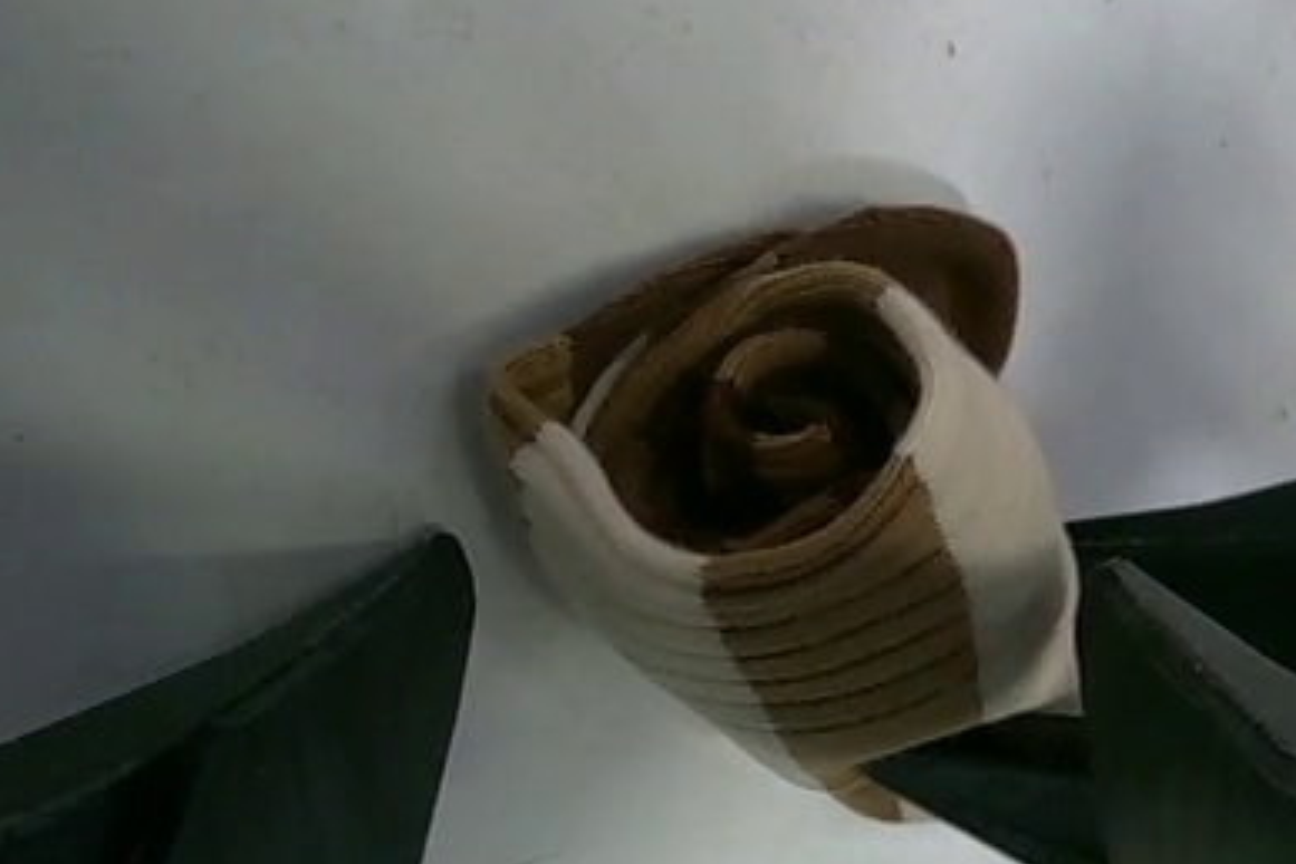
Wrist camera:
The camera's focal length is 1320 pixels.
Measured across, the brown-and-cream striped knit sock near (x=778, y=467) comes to 56 millimetres.
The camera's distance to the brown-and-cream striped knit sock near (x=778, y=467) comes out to 152 millimetres.
